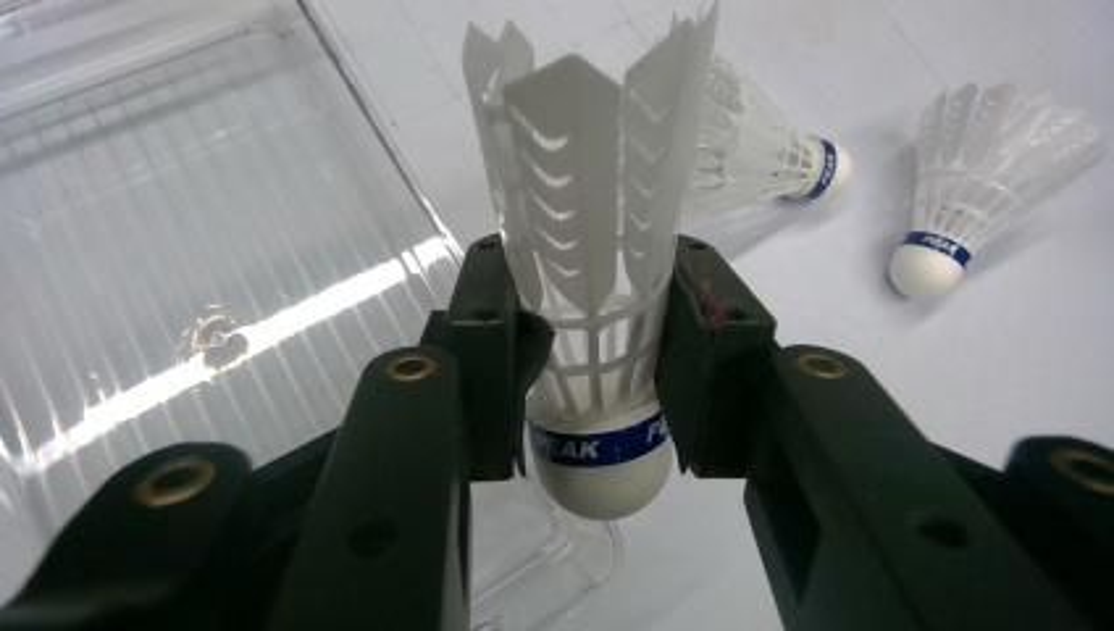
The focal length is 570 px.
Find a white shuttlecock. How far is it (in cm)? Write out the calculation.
Position in the image: (1007, 145)
Endpoints: (923, 122), (1011, 223)
Size in the image = √((1011 - 923)² + (223 - 122)²) = 134 px
Actual size ≈ 5.3 cm
Distance = focal length · actual size / size in the image = 570 · 5.3 / 134 = 22.5 cm
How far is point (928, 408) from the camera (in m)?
0.23
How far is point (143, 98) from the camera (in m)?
0.23
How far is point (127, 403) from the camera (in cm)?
19.7
